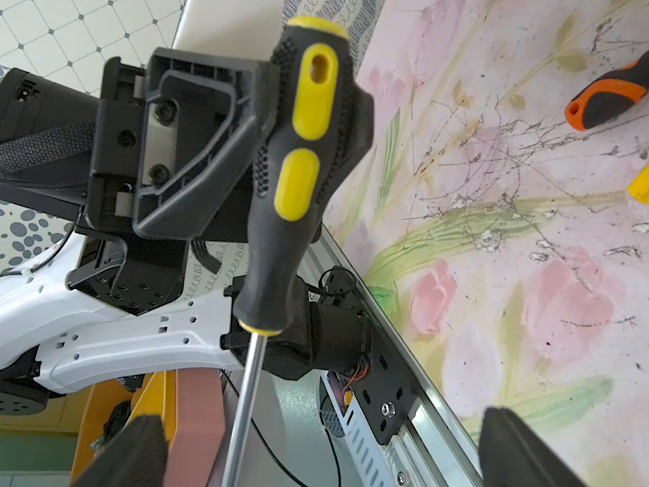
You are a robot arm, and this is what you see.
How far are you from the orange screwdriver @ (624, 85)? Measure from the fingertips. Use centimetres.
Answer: 28.1 cm
